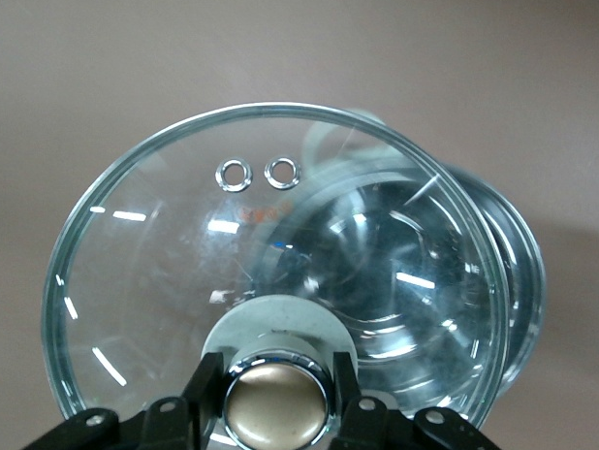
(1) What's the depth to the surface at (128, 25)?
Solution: Approximately 0.377 meters.
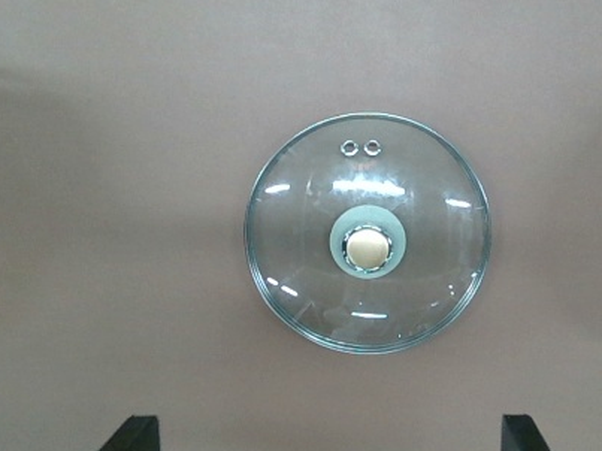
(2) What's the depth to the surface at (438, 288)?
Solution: Approximately 0.562 meters.
